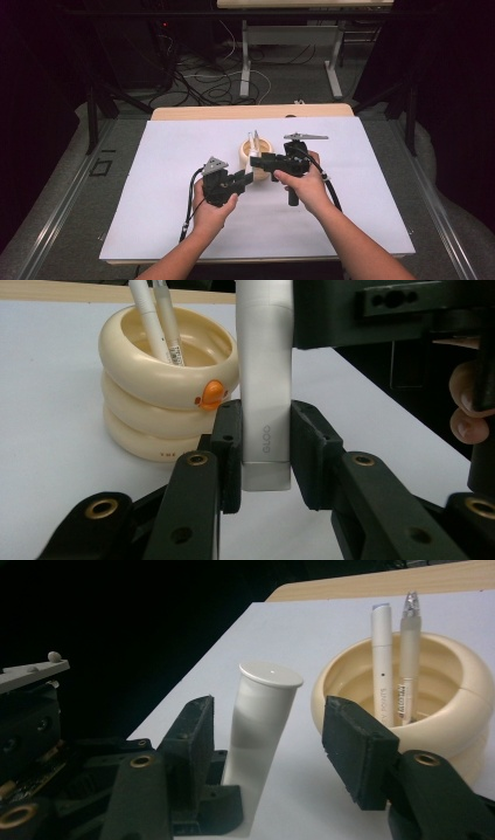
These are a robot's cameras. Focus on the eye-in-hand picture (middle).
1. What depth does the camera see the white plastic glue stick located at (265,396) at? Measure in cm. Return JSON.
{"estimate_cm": 9.3}
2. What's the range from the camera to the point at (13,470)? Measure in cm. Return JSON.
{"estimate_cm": 17.6}
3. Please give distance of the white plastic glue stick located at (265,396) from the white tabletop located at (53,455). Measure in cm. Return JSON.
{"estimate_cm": 18.8}
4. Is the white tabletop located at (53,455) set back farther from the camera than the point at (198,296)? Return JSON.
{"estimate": false}
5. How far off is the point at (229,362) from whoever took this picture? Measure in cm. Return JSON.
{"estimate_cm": 17.9}
